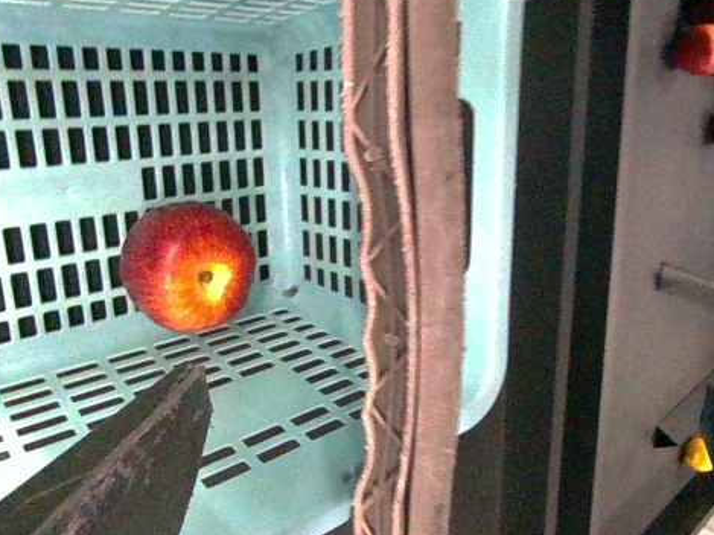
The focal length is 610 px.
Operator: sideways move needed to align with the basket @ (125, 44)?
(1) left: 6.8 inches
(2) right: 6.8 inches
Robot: (1)
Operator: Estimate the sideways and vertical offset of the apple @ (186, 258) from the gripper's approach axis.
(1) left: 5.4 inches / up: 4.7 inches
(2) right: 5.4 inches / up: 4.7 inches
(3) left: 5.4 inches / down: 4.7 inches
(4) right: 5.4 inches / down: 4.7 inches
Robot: (3)
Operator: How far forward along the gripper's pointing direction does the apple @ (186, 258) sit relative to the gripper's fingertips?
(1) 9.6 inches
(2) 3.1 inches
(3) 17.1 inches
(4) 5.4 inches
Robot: (1)
